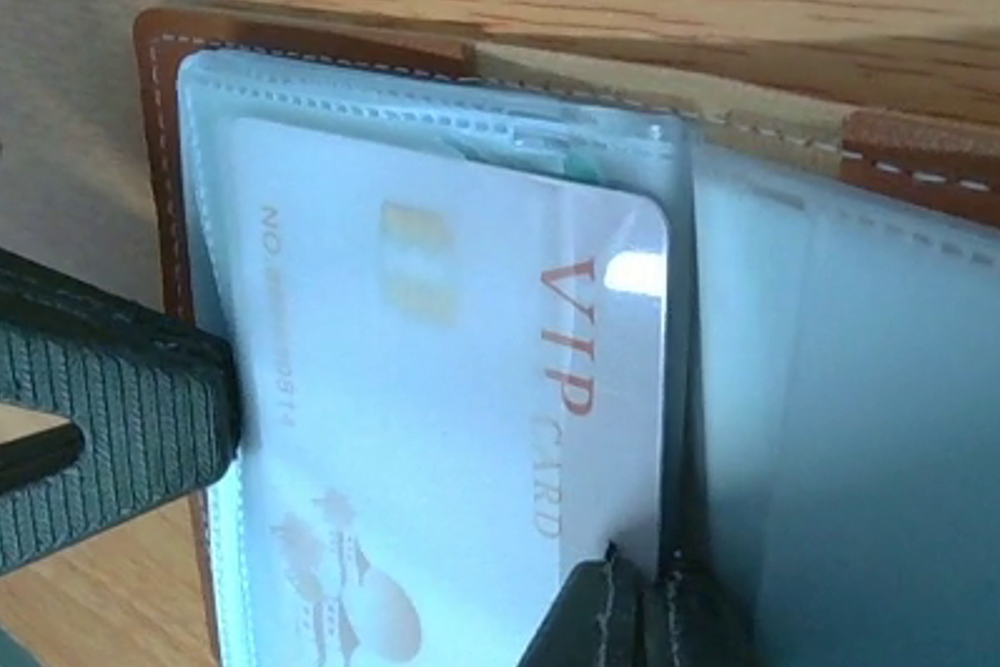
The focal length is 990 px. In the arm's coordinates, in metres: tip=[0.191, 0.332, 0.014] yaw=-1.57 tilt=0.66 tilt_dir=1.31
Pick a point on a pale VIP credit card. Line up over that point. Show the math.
Pale VIP credit card: pixel (449, 319)
Going straight down, the gripper lands at: (674, 584)
Error right in the picture ≈ -0.019 m
Error up in the picture ≈ 0.027 m
Picture right, in the arm's axes = (cos(yaw), sin(yaw)) = (cos(-1.57), sin(-1.57)) = (0.001, -1.000)
Picture up, in the arm's axes = (-sin(yaw), cos(yaw)) = (1.000, 0.001)
Move = error right × picture right + error up × picture up = -0.019 × (0.001, -1.000) + 0.027 × (1.000, 0.001) = (0.027, 0.019) m
Goal = tip + move = (0.191, 0.332) + (0.027, 0.019) = (0.218, 0.351) m
Length of the move = √(0.027² + 0.019²) = 0.033 m
Lined up already (within 0.02 m)? 0.033 ≥ 0.02, so no
